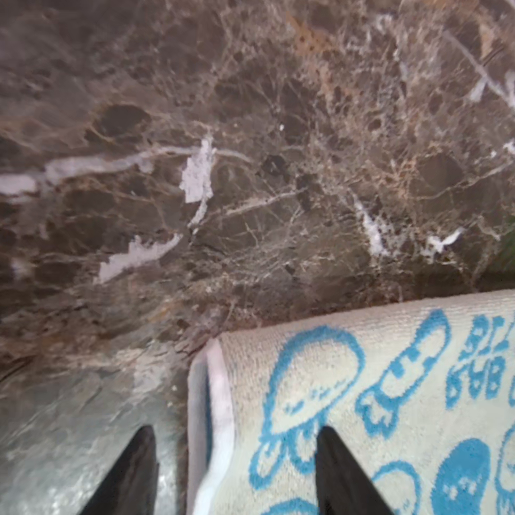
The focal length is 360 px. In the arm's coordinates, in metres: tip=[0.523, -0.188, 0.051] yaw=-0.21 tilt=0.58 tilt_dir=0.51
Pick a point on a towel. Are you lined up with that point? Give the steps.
Towel: at (434, 381)
Spot straight below the gripper: (182, 384)
Error right in the image ≈ 0.126 m
Error up in the image ≈ -0.022 m
Image right, in the arm's axes = (cos(yaw), sin(yaw)) = (cos(-0.21), sin(-0.21)) = (0.978, -0.208)
Image up, in the arm's axes = (-sin(yaw), cos(yaw)) = (0.208, 0.978)
Move = error right × image right + error up × image up = 0.126 × (0.978, -0.208) + (-0.022) × (0.208, 0.978) = (0.119, -0.048) m
New position = tip + move = (0.523, -0.188) + (0.119, -0.048) = (0.642, -0.236) m
Distance to move = √(0.119² + (-0.048)²) = 0.128 m
Lined up (within 0.02 m)? 0.128 ≥ 0.02, so no
